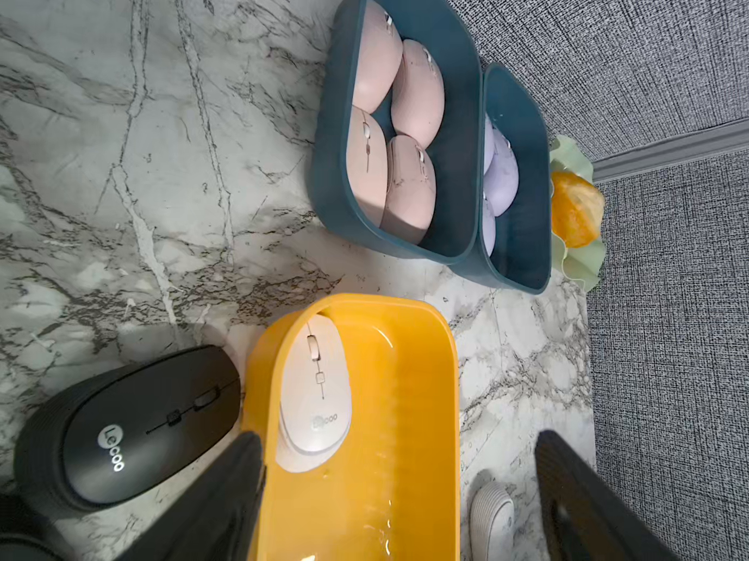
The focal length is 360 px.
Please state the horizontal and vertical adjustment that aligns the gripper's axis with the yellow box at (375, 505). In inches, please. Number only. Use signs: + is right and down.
(-0.5, 9.0)
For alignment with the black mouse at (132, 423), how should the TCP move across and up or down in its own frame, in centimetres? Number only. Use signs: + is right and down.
(-12.4, 6.4)
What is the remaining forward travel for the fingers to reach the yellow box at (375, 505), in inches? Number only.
4.5
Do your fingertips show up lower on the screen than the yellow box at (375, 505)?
no
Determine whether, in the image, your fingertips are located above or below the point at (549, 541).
above
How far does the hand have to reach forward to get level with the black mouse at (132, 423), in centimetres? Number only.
5.6
